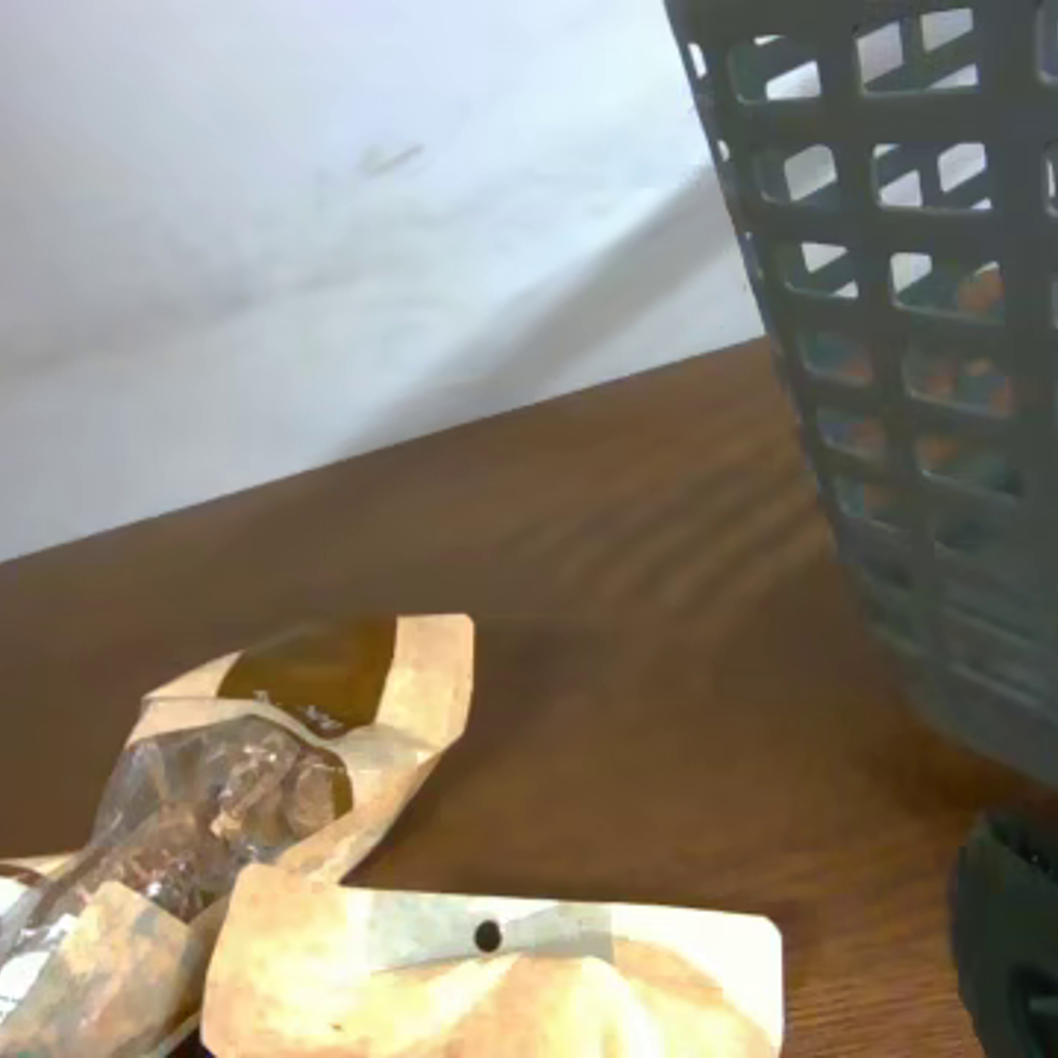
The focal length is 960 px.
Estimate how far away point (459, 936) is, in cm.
26.5
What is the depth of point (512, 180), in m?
0.558
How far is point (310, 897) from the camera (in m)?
0.265
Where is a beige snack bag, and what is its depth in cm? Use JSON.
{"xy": [360, 971], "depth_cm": 25.5}
